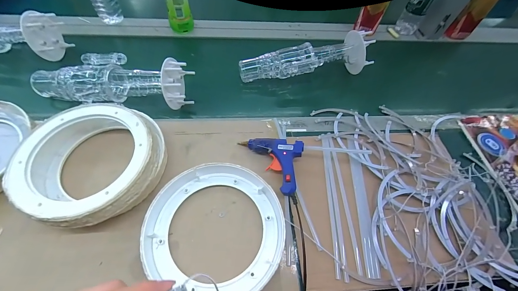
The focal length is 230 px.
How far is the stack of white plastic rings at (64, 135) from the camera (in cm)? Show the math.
Edge pixels: (8, 165), (166, 165)
Actual span ~ 26.9 cm
Span in the image = 166 - 8 = 158 px
Distance = focal length * actual span / span in the image = 230 * 26.9 / 158 = 39.2 cm
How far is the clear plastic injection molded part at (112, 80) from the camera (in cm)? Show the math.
Edge pixels: (30, 78), (184, 83)
Actual span ~ 32.7 cm
Span in the image = sqrt((184 - 30)**2 + (83 - 78)**2) = 154 px
Distance = focal length * actual span / span in the image = 230 * 32.7 / 154 = 48.8 cm
